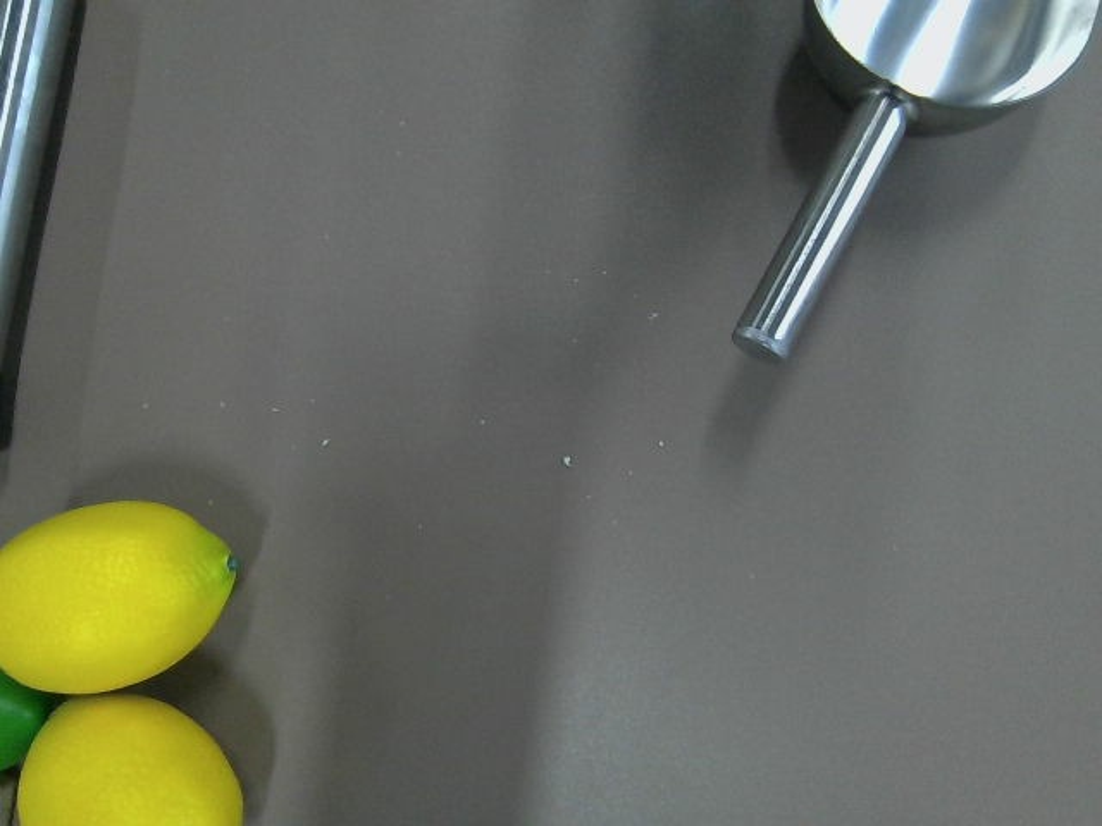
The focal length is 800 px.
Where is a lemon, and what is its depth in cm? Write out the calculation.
Position in the image: (112, 585)
Endpoints: (117, 503), (117, 687)
Size in the image = 687 − 503 = 184 px
Physical size ≈ 6.5 cm
Depth = focal length × physical size / size in the image = 800 × 6.5 / 184 = 28.3 cm
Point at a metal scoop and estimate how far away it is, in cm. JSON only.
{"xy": [920, 64], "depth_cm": 27.2}
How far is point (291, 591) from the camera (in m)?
0.321
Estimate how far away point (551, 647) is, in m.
0.312
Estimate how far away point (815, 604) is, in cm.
30.4
